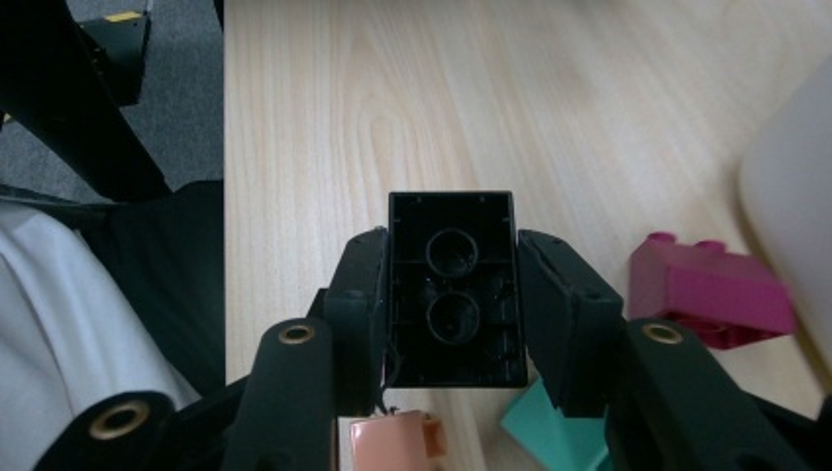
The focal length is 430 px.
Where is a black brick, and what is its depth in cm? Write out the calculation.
Position in the image: (452, 285)
Endpoints: (456, 193), (456, 387)
Size in pixels = 387 - 193 = 194 px
Real size ≈ 4.9 cm
Depth = focal length × real size / size in pixels = 430 × 4.9 / 194 = 10.9 cm
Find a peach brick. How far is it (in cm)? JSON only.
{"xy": [393, 438], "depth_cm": 10.9}
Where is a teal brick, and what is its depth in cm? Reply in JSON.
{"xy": [548, 422], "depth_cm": 11.5}
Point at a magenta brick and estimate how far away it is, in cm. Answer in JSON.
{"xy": [709, 291], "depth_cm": 11.7}
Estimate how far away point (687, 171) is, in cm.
16.7
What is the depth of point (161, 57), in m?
1.106
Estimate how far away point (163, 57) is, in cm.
110.5
